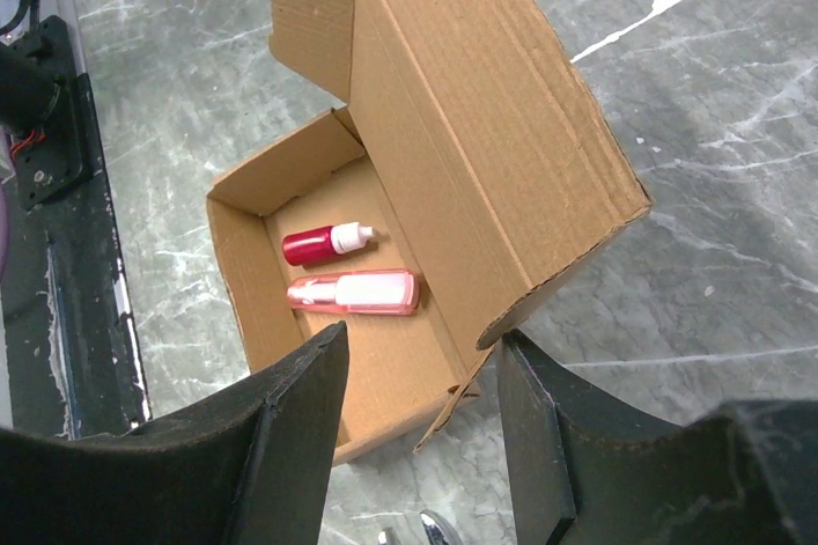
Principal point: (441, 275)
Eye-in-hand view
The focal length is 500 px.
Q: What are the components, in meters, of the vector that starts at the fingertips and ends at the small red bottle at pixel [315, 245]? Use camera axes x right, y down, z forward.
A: (-0.072, -0.037, 0.160)
